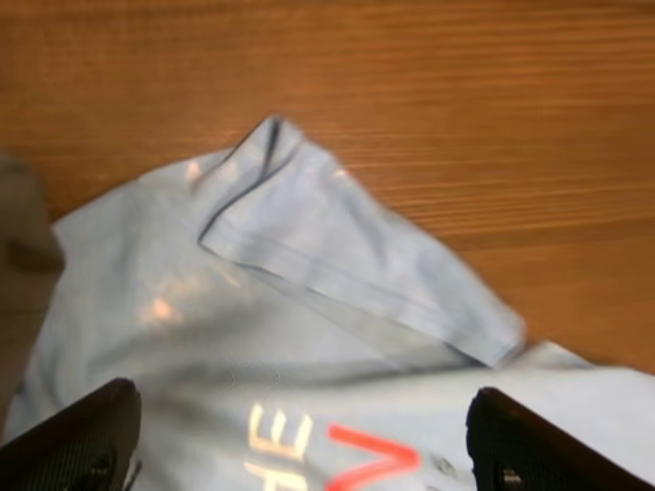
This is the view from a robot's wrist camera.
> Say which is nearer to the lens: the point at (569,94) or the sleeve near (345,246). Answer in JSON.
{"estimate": "sleeve near (345,246)"}
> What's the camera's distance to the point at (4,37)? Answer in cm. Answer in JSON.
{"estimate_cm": 20.2}
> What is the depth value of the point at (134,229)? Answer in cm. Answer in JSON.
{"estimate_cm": 21.7}
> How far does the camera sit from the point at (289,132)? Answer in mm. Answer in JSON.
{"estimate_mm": 246}
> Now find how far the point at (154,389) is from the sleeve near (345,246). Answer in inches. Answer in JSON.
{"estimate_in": 5.0}
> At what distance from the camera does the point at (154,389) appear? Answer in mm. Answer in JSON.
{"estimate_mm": 217}
